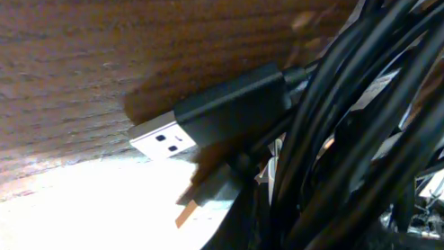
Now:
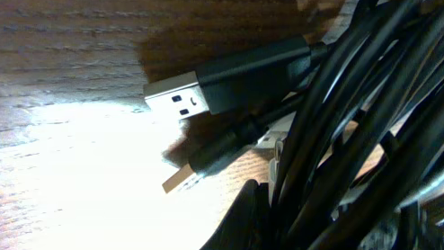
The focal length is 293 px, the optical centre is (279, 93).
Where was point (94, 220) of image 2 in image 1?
out of view
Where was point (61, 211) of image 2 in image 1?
out of view
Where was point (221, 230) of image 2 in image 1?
on the gripper
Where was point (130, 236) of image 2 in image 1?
out of view
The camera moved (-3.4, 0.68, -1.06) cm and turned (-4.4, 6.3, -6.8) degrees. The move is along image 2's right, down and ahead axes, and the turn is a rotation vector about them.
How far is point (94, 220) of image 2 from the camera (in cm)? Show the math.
Same point in image 1: out of view, so can't triangulate
Depth ≈ 9.6 cm
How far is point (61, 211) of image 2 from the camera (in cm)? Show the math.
Same point in image 1: out of view, so can't triangulate
Depth ≈ 8.6 cm
